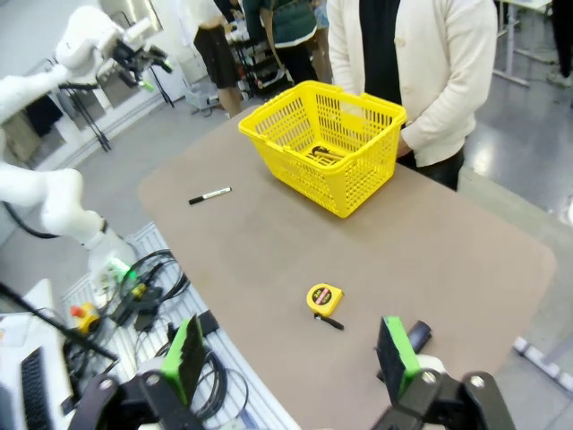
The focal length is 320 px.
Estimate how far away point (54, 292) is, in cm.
103.0
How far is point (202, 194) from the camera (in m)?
0.96
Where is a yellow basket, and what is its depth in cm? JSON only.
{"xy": [327, 141], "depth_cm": 93.1}
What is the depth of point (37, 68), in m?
2.80
